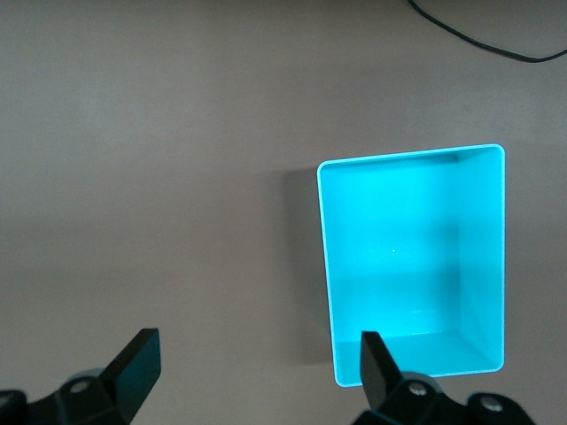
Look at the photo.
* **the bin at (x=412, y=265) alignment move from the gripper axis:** Right by 8.5 inches; down by 2.6 inches.
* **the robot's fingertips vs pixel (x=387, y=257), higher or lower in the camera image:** Lower.
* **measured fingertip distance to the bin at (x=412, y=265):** 17.3 inches.
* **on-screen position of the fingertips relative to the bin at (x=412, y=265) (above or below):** Below.
